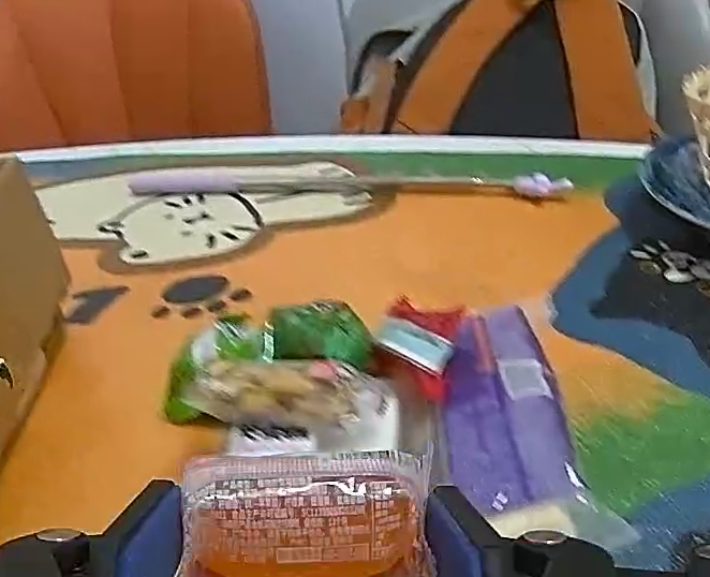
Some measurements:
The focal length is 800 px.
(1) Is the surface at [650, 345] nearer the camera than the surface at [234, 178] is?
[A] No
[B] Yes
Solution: B
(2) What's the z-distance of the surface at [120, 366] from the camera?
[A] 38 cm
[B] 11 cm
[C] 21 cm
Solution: A
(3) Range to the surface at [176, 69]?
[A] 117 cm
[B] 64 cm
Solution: A
